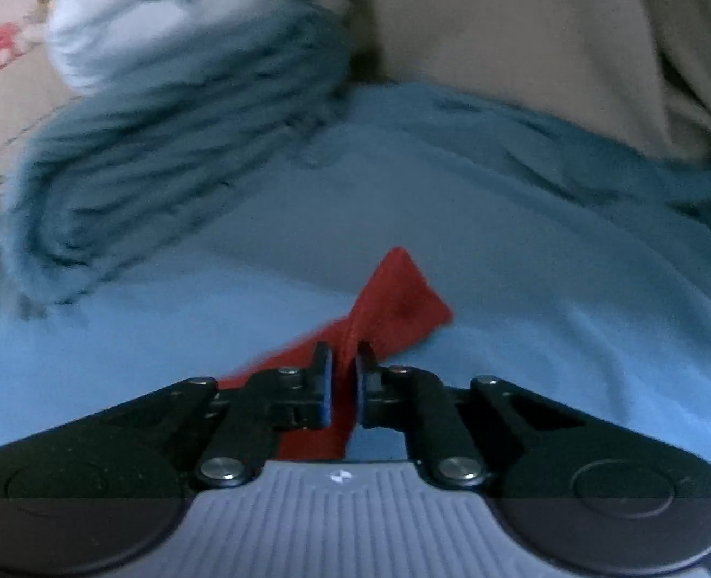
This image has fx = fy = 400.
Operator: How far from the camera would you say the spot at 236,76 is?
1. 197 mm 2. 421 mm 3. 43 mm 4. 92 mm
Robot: 2
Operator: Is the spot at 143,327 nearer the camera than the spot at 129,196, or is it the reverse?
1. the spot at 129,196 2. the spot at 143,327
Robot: 2
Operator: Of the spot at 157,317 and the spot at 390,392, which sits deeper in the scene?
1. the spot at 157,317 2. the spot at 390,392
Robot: 1
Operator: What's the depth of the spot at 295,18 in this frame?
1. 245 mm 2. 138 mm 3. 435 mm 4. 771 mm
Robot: 3
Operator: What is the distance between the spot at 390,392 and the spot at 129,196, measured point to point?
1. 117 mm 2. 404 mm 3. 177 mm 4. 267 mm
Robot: 2
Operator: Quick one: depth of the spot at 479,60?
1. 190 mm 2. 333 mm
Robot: 2
